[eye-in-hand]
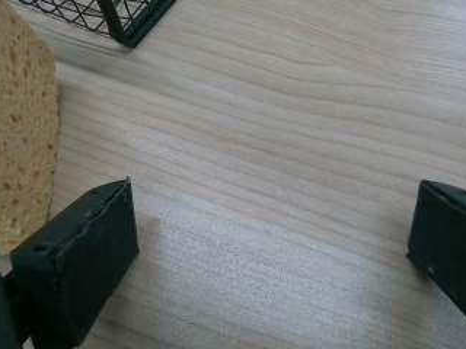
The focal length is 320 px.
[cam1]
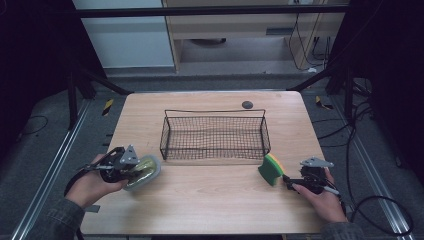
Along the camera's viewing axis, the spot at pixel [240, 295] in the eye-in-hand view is 0.092 m out.
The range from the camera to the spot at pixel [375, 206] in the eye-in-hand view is 0.103 m.
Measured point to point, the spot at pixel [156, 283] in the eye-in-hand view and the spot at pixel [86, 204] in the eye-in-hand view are 0.036 m apart.
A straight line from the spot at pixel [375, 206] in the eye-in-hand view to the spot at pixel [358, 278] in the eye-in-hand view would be 0.025 m long.
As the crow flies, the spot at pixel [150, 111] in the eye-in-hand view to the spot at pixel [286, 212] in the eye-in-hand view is 0.066 m.
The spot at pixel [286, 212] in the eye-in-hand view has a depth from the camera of 0.103 m.
